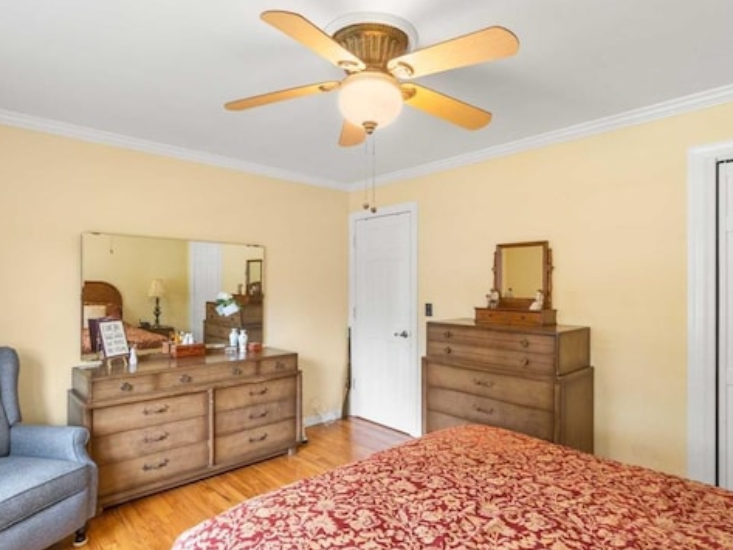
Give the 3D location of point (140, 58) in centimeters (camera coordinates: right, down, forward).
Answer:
(-105, -101, 206)

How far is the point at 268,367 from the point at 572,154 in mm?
2706

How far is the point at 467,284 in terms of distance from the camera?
362cm

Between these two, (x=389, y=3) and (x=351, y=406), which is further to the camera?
(x=351, y=406)

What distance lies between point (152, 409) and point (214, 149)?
197 centimetres

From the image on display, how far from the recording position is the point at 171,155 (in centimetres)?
344

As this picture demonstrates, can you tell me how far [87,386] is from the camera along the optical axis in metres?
2.65

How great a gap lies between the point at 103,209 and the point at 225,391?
156 cm

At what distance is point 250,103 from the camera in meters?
1.78

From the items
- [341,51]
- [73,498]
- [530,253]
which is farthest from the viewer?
[530,253]

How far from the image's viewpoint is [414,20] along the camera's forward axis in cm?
174

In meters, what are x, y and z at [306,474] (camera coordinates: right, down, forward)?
(-0.44, 1.45, 3.20)

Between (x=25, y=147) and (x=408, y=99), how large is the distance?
259 cm

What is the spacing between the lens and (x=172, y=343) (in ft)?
11.2

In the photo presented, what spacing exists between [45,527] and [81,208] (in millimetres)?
1966

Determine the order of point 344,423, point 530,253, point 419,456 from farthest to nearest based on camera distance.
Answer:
point 344,423 > point 530,253 > point 419,456

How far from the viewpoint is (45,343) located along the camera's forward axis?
9.52 feet

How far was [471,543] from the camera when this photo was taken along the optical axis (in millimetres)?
1155

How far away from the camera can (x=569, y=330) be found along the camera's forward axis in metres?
2.71

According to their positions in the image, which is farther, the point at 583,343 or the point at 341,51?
the point at 583,343

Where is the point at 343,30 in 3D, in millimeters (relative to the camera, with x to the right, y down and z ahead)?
(-91, -967, 1743)

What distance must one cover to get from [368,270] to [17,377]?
2.86 metres

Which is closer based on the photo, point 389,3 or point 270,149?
point 389,3
